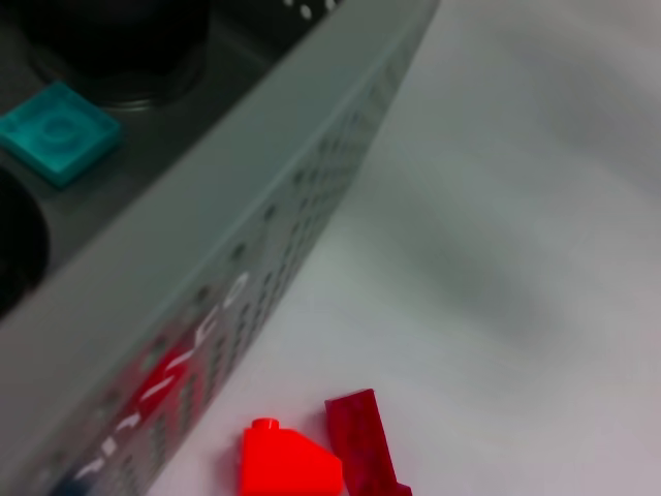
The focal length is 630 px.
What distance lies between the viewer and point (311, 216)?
0.167 m

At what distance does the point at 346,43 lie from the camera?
8.4cm

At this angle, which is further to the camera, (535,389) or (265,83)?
(535,389)

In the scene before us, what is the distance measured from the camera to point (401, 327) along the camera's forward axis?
24.1 centimetres

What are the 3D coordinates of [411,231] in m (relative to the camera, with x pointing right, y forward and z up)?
(0.037, 0.264, 0.008)

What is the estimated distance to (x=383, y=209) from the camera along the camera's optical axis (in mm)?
267

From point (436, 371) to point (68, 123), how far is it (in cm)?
16.6

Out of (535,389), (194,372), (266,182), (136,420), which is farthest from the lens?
(535,389)

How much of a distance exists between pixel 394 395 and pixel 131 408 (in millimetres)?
139

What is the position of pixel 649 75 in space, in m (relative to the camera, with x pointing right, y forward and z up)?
(0.179, 0.350, 0.097)

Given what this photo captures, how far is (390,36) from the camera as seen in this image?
0.284 ft

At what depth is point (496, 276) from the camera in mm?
262

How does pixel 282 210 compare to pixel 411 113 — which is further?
pixel 411 113

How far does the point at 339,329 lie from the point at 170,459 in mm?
74

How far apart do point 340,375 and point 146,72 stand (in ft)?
0.454

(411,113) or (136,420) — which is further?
(411,113)

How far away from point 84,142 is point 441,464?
174 millimetres

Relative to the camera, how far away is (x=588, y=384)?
0.807 ft

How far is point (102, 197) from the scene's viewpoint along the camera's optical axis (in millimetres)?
238

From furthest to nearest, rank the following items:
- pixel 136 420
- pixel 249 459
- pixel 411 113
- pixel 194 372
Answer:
pixel 411 113 → pixel 249 459 → pixel 194 372 → pixel 136 420

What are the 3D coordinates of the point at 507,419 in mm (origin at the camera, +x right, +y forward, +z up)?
(67, 232, -61)

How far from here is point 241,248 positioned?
10.6 cm

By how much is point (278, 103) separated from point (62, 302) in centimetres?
3.4
